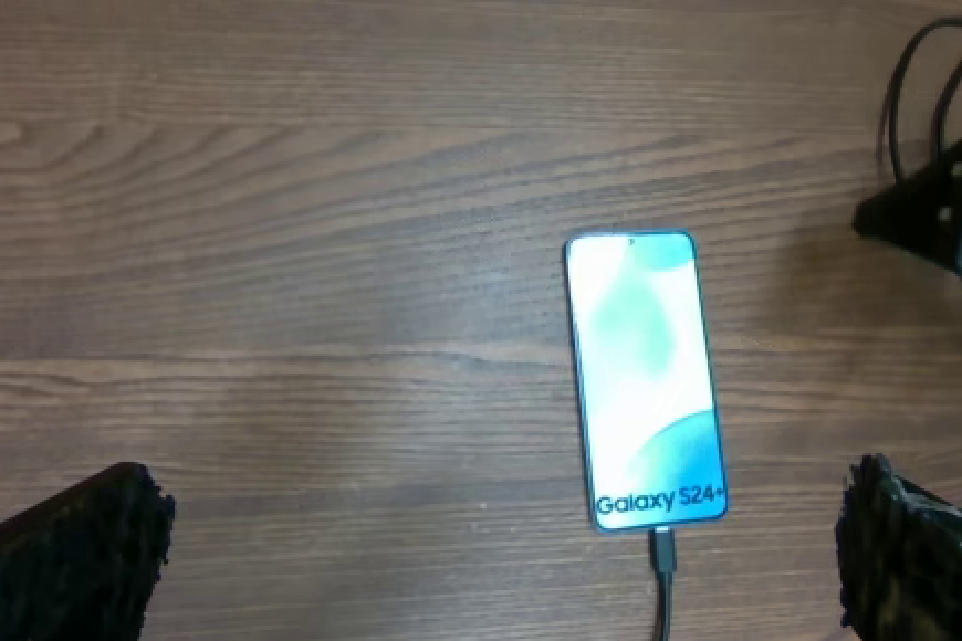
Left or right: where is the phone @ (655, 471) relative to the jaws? Right
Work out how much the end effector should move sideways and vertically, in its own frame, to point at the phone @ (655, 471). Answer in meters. 0.08 m to the right; 0.20 m down
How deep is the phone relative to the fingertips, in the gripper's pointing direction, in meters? 0.22 m
